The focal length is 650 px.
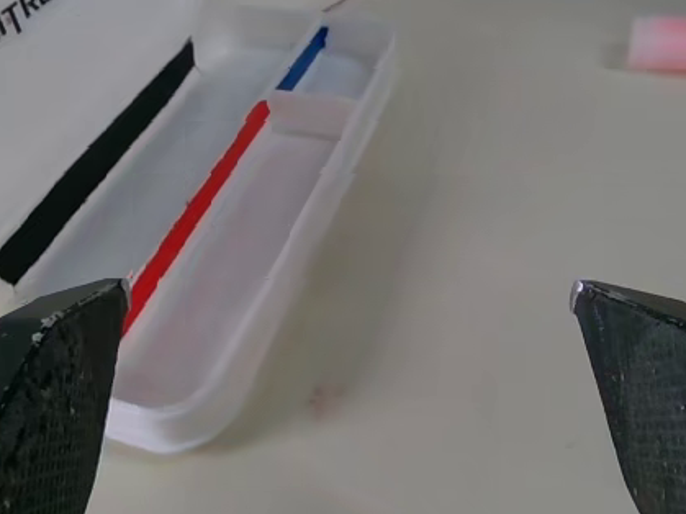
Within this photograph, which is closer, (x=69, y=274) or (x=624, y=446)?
(x=624, y=446)

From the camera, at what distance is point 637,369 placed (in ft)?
0.284

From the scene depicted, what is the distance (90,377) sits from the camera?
0.269 feet

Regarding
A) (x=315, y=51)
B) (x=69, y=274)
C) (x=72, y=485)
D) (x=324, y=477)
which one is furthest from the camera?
(x=315, y=51)

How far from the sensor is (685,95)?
0.253m

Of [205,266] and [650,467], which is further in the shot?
[205,266]

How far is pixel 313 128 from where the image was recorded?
0.237 m

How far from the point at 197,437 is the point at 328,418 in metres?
0.032

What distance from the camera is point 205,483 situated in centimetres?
14.7

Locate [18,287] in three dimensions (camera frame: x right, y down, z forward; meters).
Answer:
(-0.097, 0.009, 0.185)

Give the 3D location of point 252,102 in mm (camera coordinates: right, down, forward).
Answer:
(-36, -61, 252)

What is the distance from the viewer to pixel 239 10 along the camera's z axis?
297 millimetres

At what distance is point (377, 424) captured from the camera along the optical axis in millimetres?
158

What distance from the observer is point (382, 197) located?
213mm

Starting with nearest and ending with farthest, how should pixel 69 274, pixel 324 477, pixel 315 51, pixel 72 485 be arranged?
pixel 72 485, pixel 324 477, pixel 69 274, pixel 315 51

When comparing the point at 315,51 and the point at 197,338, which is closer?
the point at 197,338

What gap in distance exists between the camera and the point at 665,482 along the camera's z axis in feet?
0.266

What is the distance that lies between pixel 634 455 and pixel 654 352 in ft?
0.052

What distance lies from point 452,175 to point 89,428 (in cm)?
16.3

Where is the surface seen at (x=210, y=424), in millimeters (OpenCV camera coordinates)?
(-33, 41, 156)

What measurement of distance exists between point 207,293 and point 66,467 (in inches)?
4.50

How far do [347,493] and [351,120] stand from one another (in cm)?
12.6

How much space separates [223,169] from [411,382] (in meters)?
0.093
